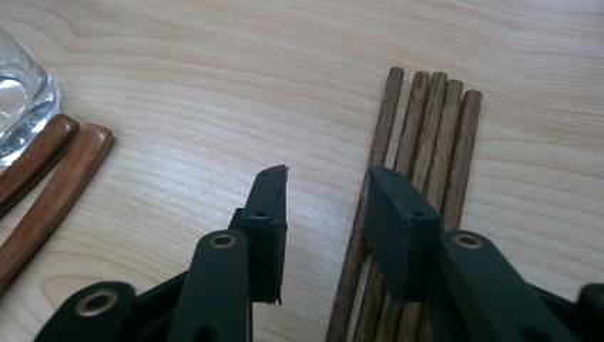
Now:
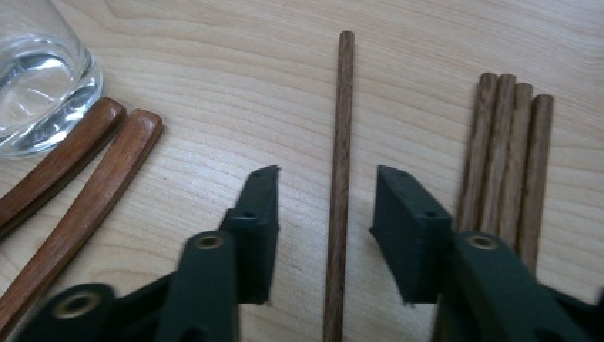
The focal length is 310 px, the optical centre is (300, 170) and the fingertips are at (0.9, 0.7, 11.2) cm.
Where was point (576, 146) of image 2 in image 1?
[504, 138]
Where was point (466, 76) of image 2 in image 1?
[403, 76]
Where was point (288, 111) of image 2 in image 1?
[230, 119]
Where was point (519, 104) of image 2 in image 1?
[448, 101]
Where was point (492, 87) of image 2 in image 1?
[423, 85]
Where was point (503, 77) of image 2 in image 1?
[435, 75]
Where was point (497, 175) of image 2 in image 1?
[422, 171]
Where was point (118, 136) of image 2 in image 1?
[70, 150]
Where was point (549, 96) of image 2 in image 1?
[477, 91]
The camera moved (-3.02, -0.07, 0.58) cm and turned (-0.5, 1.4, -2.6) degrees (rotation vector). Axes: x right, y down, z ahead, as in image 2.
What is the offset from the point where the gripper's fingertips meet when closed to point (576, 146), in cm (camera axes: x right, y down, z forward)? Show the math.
Match in image 1: (504, 138)
Lens distortion: small
Corrected for the turn = (504, 138) rotated by (0.5, -1.4, 2.6) degrees = (495, 145)
Shift in x = 495 - 576 = -81 px
Pixels from centre = 495 - 300 = 195 px
Depth = (focal length * move right - pixels from centre * move ahead) / shift = (310 * (-3.02) - 195 * 0.58) / (-81) = (-936.2 - 113.1) / (-81) = -1049.3 / (-81) = 13.0 cm
Right of the camera = (x - centre x) * depth / focal length = (576 - 300) * 13.0 / 310 = 11.6 cm
Down from the camera = (y - centre y) * depth / focal length = (146 - 170) * 13.0 / 310 = -1.0 cm
Offset = (right, down, depth) - fingertips = (11.6, -1.0, 13.0) - (0.9, 0.7, 11.2) = (10.7, -1.7, 1.8) cm
If I closed now, would that point be between the fingertips? no
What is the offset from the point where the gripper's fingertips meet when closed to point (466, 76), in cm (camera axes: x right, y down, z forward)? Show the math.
Match in image 1: (403, 76)
Lens distortion: small
Corrected for the turn = (403, 76) rotated by (0.5, -1.4, 2.6) degrees = (399, 78)
Shift in x = 399 - 466 = -67 px
Pixels from centre = 399 - 300 = 99 px
Depth = (focal length * move right - pixels from centre * move ahead) / shift = (310 * (-3.02) - 99 * 0.58) / (-67) = (-936.2 - 57.42) / (-67) = -993.62 / (-67) = 14.8 cm
Right of the camera = (x - centre x) * depth / focal length = (466 - 300) * 14.8 / 310 = 7.9 cm
Down from the camera = (y - centre y) * depth / focal length = (76 - 170) * 14.8 / 310 = -4.5 cm
Offset = (right, down, depth) - fingertips = (7.9, -4.5, 14.8) - (0.9, 0.7, 11.2) = (7.0, -5.2, 3.6) cm
If I closed now, would that point be between the fingertips? no
